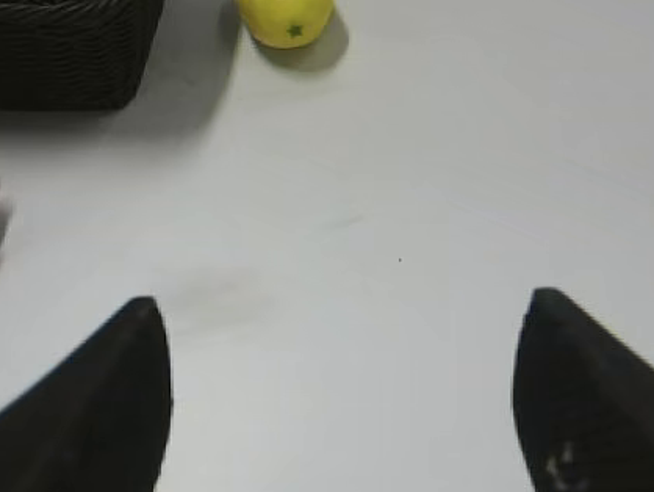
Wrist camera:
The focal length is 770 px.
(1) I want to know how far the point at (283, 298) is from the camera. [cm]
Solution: Roughly 40.9 centimeters from the viewpoint.
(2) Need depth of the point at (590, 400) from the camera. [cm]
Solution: 9.6 centimeters, roughly.
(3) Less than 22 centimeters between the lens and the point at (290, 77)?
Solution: No.
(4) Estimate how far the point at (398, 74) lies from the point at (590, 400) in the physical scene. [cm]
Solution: Looks like 41.4 centimeters.
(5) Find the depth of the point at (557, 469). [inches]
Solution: 4.2 inches from the camera.
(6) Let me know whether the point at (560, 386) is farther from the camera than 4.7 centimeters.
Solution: Yes.
